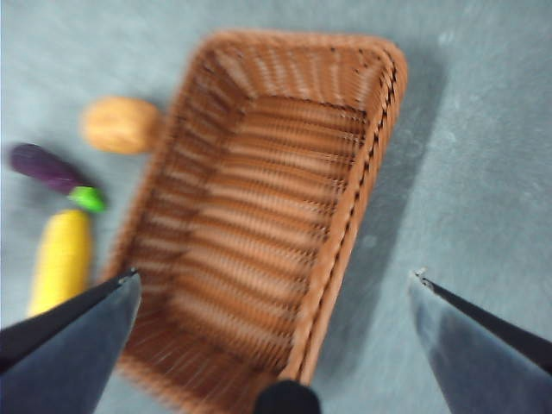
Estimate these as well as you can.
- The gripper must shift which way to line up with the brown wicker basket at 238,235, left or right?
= left
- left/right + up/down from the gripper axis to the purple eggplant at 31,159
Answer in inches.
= left 11.1 / down 1.5
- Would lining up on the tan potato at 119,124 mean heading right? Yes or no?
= no
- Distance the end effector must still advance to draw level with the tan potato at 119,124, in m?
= 0.270
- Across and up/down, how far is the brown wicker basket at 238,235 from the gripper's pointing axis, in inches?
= left 1.5 / down 3.1
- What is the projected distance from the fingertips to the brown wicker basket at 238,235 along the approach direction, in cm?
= 20.0
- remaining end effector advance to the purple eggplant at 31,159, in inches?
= 12.4
